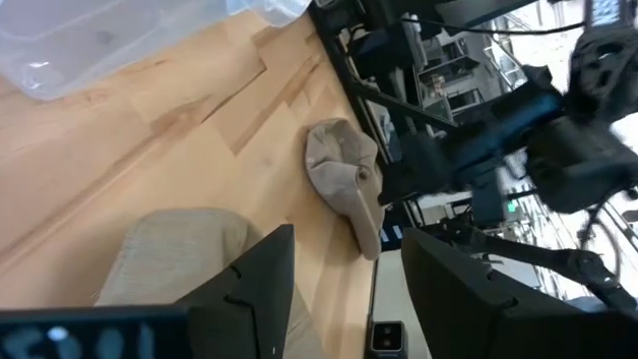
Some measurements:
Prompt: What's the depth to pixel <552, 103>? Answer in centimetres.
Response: 31.0 centimetres

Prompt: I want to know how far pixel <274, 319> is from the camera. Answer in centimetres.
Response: 7.7 centimetres

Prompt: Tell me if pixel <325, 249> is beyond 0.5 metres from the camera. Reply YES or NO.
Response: NO

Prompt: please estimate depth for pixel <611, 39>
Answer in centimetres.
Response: 28.7 centimetres

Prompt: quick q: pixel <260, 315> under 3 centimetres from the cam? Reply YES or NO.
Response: NO

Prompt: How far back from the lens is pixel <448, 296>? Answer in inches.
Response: 3.0 inches

